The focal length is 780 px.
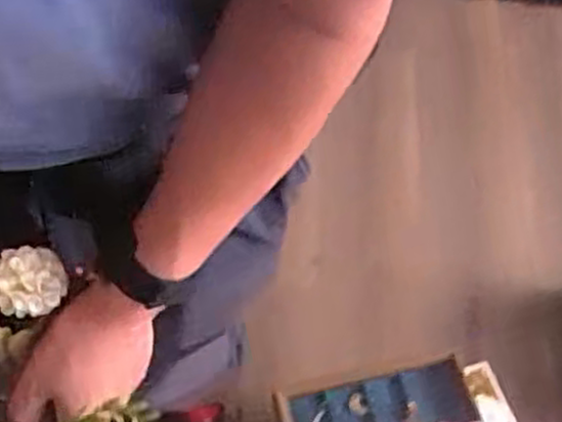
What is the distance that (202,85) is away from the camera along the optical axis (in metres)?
0.411

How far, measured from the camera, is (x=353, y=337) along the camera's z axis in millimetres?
1416

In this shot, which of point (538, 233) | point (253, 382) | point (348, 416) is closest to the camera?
point (348, 416)

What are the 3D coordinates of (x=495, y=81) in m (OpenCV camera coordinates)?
(0.459, -0.276, 1.647)

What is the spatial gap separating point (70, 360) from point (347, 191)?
1106mm

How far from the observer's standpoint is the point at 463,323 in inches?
54.58

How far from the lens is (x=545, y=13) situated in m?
1.666

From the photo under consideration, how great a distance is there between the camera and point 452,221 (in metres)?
1.526

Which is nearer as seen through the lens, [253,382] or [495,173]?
[253,382]

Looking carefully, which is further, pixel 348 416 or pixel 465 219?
pixel 465 219

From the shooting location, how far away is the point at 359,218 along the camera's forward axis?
1.541 meters

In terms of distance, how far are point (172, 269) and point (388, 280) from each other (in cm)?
105.8

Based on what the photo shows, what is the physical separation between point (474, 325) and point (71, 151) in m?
1.064

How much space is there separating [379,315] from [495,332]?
0.705 ft

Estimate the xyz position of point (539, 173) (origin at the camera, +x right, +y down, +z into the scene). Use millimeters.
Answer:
(530, -77, 1567)

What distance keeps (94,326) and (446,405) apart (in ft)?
2.035

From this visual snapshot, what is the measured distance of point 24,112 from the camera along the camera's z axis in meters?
0.408

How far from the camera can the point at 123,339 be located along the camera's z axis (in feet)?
1.612

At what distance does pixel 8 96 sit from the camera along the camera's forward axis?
0.391m

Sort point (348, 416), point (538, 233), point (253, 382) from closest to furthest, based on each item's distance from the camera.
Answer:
point (348, 416) → point (253, 382) → point (538, 233)

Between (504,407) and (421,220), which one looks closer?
(504,407)

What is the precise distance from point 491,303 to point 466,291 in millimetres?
52

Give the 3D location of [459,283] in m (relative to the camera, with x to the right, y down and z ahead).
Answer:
(0.338, 0.137, 1.453)
